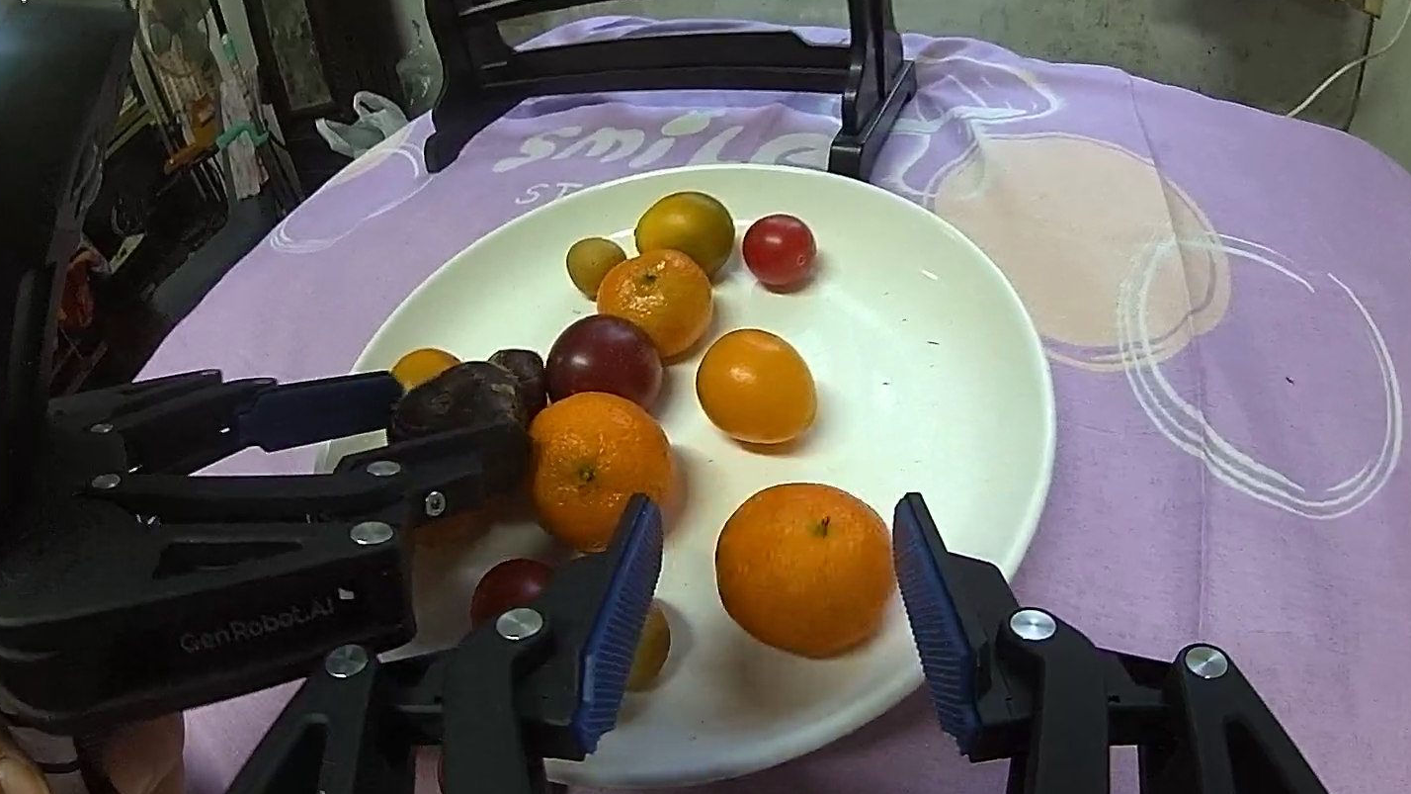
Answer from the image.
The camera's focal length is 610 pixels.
(1) Up or down: where is the orange at pixel (756, 383) in the image relative to the red tomato at pixel (778, 245)?
Solution: Down
(2) So the gripper opens to 0.06 m. Is the orange at pixel (756, 383) too wide for it? Yes or no?
Solution: No
(3) From the red tomato at pixel (778, 245) to the white plate at pixel (915, 338): what is the 3D move in camera-relative left/right, up/down and forward/back?
Solution: Right 0.050 m, down 0.037 m and back 0.018 m
(4) Direction check: does moving the dark fruit at pixel (603, 352) to the white plate at pixel (915, 338) mean going left or right in the image?
Solution: Right
(5) Is the red tomato at pixel (778, 245) too wide for a parallel gripper with a 0.059 m stroke? Yes or no?
Solution: No
(6) camera frame: the location of the orange at pixel (756, 383) relative to the dark fruit at pixel (603, 352), as left/right, up/down, forward/back distances?
Solution: Right 0.049 m, down 0.009 m and back 0.006 m
